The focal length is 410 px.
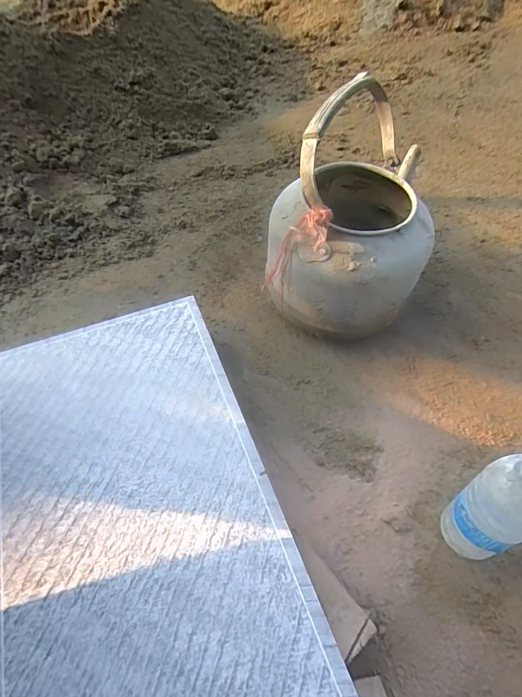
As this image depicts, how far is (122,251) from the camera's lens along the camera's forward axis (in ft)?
2.513

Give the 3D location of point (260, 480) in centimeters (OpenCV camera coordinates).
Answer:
(0.0, 15.0, 46.0)

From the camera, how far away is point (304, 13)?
1.294 m

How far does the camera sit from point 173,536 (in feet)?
1.399

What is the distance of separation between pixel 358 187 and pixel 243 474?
0.486m

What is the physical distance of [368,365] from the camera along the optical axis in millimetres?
621

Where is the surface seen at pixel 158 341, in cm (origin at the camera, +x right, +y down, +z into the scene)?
(-14.7, -1.1, 57.9)

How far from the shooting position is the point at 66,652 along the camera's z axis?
0.372 meters

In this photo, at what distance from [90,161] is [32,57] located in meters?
0.228

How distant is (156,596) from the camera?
395 mm

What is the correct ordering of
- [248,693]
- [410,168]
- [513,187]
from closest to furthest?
1. [248,693]
2. [410,168]
3. [513,187]

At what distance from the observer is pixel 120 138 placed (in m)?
0.895

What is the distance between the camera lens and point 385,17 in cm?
124.7

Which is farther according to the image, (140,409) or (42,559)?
(140,409)

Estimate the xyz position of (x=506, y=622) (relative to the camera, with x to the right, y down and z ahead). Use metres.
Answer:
(0.262, 0.292, 0.432)

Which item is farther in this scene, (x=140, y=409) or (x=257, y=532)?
(x=140, y=409)

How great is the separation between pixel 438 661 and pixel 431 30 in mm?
1547

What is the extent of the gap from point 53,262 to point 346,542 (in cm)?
67.5

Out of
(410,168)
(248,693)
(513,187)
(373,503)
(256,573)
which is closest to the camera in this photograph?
(248,693)

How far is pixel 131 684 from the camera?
35.6cm

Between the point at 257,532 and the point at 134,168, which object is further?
the point at 134,168

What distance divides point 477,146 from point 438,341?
56.7cm

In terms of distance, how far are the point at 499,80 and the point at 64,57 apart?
1077mm
